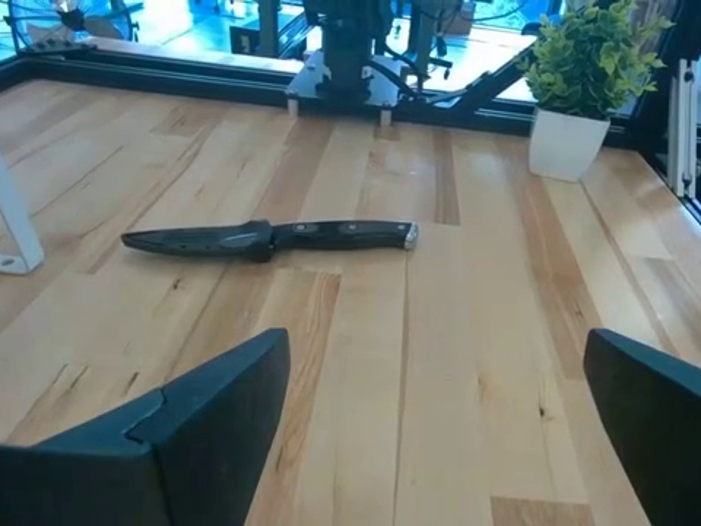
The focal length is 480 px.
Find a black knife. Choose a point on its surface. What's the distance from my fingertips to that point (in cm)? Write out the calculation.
Where the fingertips would meet: pixel (447, 350), depth ≈ 11.0 cm
Black knife: pixel (249, 241), depth ≈ 31.9 cm
Forward = object depth - fingertip depth = 31.9 - 11.0 = 20.9 cm
Right of the fingertips ≈ -11.4 cm
Down from the fingertips ≈ -3.6 cm
Distance = √(forward² + right² + down²) = √(20.9² + (-11.4)² + (-3.6)²) = 24.1 cm
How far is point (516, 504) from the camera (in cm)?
21.1
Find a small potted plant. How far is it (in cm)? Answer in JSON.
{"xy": [590, 67], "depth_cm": 40.7}
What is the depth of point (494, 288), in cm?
33.1
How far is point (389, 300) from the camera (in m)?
0.309
